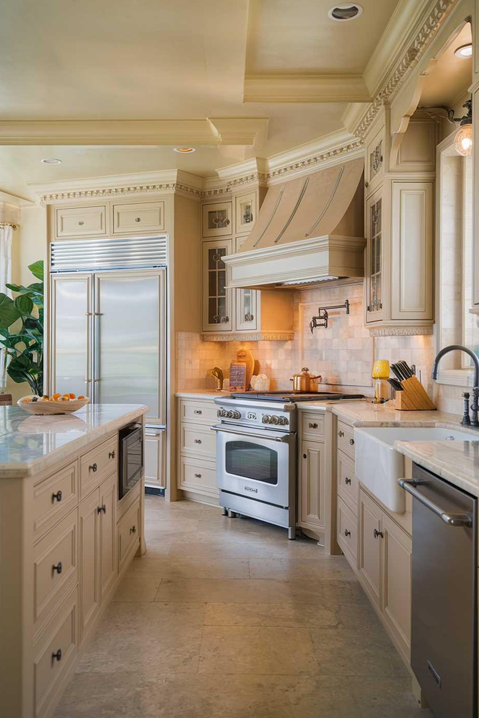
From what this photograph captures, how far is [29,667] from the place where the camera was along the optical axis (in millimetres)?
1739

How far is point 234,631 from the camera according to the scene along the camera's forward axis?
266cm

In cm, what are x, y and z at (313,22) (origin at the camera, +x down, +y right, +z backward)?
(-171, 38, -289)

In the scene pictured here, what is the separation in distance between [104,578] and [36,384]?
387 cm

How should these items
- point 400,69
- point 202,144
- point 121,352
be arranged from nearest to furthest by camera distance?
point 400,69, point 202,144, point 121,352

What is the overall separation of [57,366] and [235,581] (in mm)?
3198

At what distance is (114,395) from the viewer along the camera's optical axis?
5409mm

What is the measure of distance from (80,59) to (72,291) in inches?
105

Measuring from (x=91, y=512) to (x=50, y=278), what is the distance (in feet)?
12.1

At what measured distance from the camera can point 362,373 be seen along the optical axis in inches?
174

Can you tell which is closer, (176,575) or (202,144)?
(176,575)

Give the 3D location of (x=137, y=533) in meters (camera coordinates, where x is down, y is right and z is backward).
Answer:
(1.11, -0.65, -3.58)

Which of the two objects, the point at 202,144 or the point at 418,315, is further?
the point at 202,144

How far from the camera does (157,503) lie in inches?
201

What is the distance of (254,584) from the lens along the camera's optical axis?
3.22 meters

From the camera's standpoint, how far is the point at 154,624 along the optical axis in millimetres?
2740

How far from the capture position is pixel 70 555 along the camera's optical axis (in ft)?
7.20

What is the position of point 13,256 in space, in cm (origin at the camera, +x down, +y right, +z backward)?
(-117, -258, -648)

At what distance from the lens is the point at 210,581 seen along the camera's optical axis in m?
3.27

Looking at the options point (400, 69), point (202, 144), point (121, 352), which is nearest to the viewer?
point (400, 69)

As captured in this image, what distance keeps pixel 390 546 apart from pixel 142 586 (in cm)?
150

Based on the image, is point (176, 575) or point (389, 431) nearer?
point (389, 431)

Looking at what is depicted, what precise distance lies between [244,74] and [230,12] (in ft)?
2.13
